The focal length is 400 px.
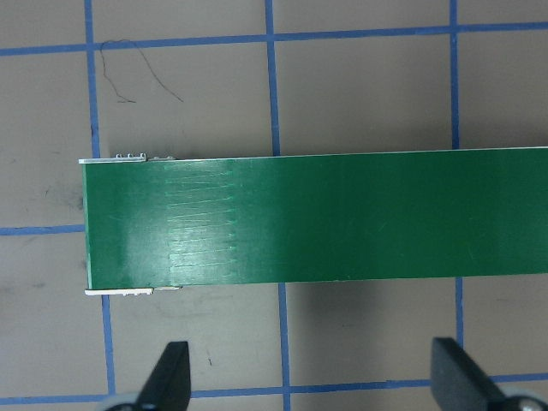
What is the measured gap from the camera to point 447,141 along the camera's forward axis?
1.752 ft

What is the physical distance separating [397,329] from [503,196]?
22.1 cm

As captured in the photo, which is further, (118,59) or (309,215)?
(118,59)

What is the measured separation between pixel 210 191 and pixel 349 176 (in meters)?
0.17

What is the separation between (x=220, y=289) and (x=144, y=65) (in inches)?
12.60

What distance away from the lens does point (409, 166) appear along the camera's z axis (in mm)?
468

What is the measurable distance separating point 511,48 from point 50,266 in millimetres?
692

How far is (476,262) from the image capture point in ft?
1.54

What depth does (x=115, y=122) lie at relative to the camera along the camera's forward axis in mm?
534

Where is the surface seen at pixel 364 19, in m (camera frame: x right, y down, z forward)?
(0.116, -0.248, 0.528)

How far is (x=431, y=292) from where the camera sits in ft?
1.78

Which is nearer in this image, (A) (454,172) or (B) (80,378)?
(A) (454,172)

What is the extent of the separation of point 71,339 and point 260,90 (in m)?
0.43

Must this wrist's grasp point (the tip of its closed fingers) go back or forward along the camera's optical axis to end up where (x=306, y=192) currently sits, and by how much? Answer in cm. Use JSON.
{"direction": "forward", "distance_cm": 30.9}

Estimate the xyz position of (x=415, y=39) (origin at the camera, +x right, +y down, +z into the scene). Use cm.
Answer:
(18.4, -22.1, 52.9)

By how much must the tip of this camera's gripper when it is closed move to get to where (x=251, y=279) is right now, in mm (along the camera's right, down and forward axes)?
(-43, 31, 312)

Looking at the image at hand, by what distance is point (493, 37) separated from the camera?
52.9 cm

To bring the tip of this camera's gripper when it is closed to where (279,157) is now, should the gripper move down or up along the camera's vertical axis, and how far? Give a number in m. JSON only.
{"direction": "up", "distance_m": 0.114}

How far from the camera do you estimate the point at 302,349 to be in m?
0.55

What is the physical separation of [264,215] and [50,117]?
0.33 meters

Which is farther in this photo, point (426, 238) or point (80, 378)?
point (80, 378)

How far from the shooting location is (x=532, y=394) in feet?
1.79

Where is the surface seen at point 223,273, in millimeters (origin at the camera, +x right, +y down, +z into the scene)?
(-65, 82, 473)

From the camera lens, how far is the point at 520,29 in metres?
0.53

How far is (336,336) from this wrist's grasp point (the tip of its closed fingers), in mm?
408
